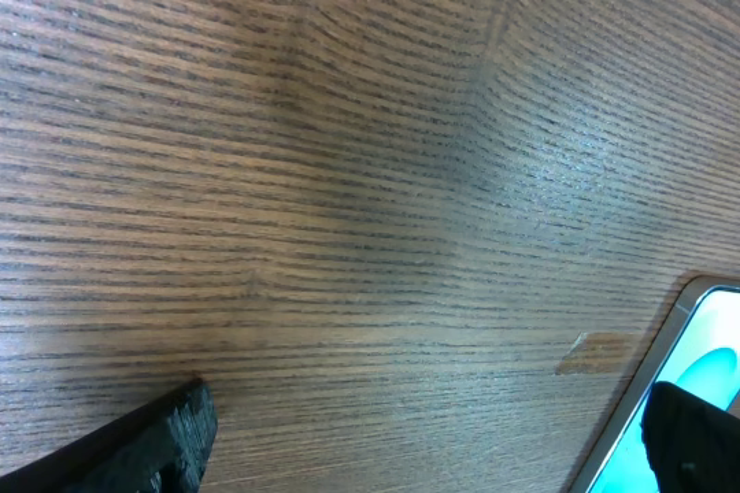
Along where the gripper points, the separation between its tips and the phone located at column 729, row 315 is 6.7 cm.
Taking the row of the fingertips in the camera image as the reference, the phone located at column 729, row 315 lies above it.
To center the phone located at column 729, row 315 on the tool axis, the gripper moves 11.2 cm to the right and 2.4 cm down.
